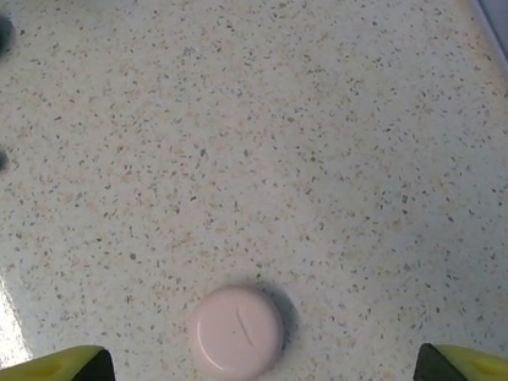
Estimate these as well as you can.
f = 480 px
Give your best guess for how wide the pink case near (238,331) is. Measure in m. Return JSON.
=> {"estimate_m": 0.047}
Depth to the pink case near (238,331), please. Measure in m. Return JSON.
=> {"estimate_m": 0.244}
